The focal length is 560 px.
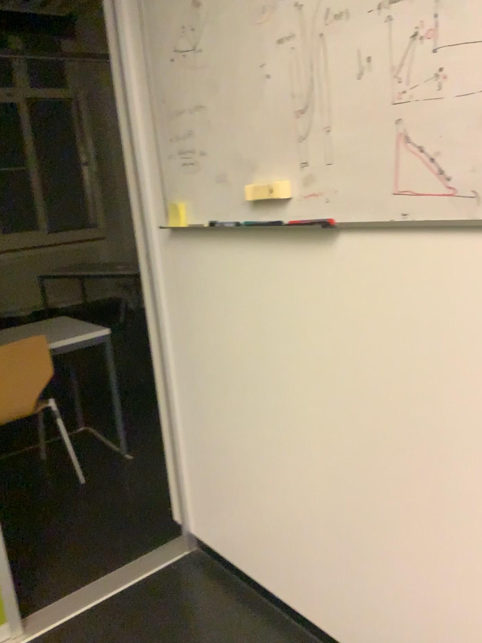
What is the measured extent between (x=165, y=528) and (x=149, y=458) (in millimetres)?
663

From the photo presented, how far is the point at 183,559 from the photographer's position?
2.17 metres

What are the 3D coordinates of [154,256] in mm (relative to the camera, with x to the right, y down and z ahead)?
(-298, -223, 1930)

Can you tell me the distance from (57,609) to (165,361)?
931 millimetres

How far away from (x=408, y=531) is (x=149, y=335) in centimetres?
114

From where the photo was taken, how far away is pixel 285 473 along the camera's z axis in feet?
5.48

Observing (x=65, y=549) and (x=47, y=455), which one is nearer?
(x=65, y=549)

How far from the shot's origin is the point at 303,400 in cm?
153

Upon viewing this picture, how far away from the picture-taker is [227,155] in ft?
5.04

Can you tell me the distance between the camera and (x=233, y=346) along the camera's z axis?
1.73 m

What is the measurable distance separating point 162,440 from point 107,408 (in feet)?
5.20

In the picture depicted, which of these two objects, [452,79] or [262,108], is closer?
[452,79]

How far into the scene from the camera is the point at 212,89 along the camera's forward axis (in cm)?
152

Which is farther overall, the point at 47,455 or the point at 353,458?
the point at 47,455

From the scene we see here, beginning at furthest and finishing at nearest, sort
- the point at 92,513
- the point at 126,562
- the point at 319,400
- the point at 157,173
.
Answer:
the point at 92,513, the point at 126,562, the point at 157,173, the point at 319,400

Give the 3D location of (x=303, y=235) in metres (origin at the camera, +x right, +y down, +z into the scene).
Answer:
(0.16, -0.21, 1.40)

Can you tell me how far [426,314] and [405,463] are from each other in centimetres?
37

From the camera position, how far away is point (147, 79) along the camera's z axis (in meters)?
1.75

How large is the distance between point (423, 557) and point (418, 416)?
13.9 inches

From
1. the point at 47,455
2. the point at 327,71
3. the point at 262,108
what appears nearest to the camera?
the point at 327,71

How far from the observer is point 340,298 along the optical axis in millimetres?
1344

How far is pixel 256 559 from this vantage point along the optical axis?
6.34 ft

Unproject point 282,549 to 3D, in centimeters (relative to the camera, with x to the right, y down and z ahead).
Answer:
(13, 72, 179)
